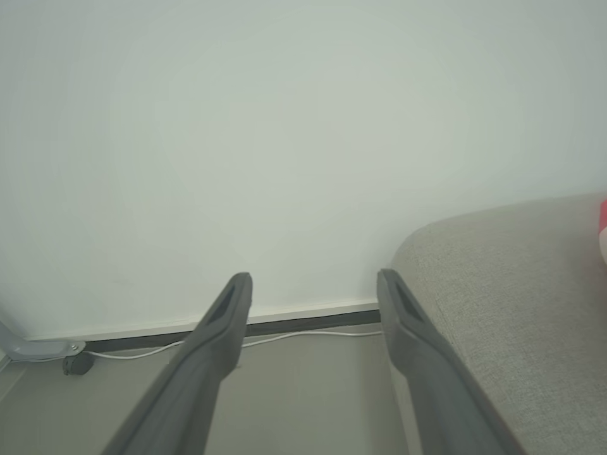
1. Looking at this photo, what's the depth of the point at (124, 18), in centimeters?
About 45.7 cm.
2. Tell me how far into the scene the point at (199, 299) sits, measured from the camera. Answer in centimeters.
73.4 cm or so.
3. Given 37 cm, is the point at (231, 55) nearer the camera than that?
no
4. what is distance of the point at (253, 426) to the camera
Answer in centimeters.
Roughly 57.3 cm.
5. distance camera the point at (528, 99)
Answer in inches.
About 19.4 in.
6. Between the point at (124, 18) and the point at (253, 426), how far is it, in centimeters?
About 70.7 cm apart.
